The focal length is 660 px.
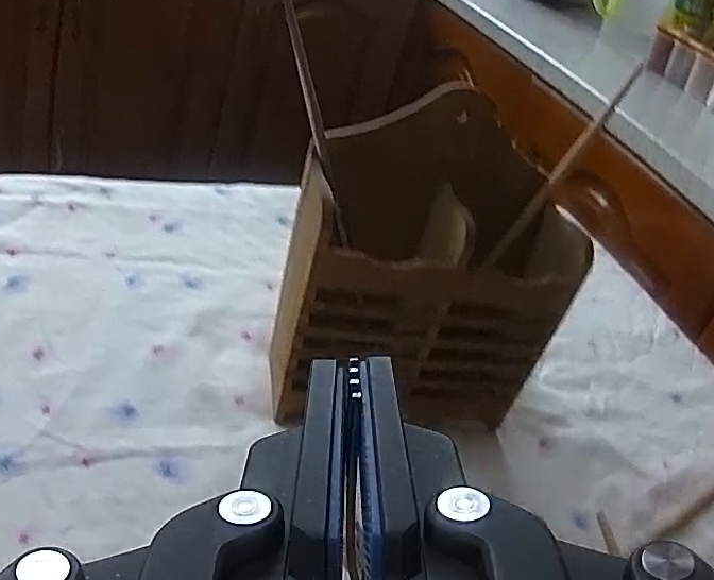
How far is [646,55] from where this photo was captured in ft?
3.619

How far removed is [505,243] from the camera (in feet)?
1.207

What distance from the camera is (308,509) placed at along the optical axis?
0.085 meters

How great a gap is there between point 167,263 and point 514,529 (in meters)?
0.406

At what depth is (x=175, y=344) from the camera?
392 mm

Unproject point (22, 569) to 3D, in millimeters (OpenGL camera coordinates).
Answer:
(-39, -35, -66)

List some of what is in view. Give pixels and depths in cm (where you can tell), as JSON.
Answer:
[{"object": "slatted wooden utensil holder", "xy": [426, 324], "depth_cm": 33.9}, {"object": "dark chopstick", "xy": [309, 90]}, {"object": "white flowered tablecloth", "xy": [22, 335], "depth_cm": 35.8}]

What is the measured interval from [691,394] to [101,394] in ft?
1.439

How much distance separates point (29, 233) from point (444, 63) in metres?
0.915

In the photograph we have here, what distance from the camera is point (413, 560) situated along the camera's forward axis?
7.8 cm

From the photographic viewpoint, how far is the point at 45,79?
115.9 centimetres

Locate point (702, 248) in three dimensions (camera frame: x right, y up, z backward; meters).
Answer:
(0.363, 0.036, -0.623)

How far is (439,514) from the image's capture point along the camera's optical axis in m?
0.080

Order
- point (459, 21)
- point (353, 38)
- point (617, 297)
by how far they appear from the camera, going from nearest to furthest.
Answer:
point (617, 297) → point (459, 21) → point (353, 38)

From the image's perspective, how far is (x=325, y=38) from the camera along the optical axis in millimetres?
1263

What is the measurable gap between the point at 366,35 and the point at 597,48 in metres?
0.473

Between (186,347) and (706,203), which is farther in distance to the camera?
(706,203)

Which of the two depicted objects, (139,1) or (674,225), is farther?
(139,1)
